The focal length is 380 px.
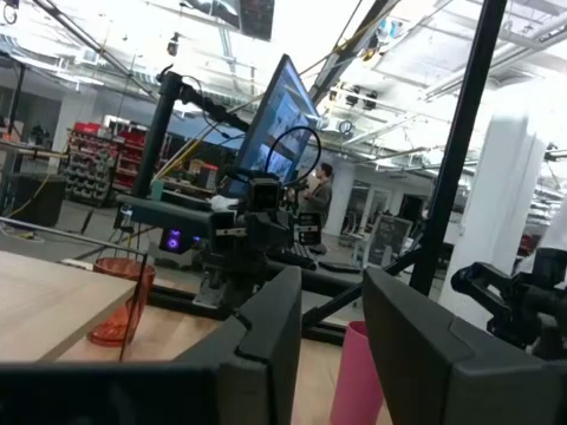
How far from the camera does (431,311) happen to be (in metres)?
0.075

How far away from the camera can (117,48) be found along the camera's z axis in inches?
207.05

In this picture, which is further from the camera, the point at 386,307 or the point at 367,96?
the point at 367,96

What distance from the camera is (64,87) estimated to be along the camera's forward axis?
5.306m

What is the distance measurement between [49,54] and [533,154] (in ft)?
19.736

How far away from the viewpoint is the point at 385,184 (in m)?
5.334

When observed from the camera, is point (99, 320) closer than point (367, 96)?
Yes

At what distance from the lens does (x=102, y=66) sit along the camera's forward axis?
5317 millimetres

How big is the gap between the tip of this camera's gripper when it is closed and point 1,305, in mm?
291

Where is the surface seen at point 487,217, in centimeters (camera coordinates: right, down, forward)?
(198.1, 5.2, 362.3)

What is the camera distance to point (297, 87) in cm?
126.4

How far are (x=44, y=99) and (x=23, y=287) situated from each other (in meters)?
5.964

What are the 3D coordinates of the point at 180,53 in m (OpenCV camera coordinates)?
(-1.399, -2.157, 5.248)

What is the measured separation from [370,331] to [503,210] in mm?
4034

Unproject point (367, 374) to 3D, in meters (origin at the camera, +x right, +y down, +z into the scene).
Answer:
(0.110, 0.210, 0.488)

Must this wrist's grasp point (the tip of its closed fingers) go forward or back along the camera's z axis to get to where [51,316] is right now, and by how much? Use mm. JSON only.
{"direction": "forward", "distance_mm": 179}

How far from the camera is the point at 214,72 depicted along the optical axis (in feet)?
17.378

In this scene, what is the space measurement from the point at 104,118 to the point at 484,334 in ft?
19.845

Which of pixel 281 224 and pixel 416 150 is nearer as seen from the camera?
pixel 281 224

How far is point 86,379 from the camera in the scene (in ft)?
0.117

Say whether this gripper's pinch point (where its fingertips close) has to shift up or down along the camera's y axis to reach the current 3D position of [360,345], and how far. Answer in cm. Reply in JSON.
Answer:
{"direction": "down", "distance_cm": 15.3}

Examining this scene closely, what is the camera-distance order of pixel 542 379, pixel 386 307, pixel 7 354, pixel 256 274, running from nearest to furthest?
pixel 542 379, pixel 386 307, pixel 7 354, pixel 256 274

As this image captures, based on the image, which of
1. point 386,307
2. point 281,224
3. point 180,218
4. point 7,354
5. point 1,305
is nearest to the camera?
point 386,307

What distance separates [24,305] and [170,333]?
41.2 cm

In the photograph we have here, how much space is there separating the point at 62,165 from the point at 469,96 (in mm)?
5428

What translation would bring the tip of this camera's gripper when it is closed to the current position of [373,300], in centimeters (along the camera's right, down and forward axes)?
(0.8, 0.1, -1.6)

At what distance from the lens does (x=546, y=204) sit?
4946 mm
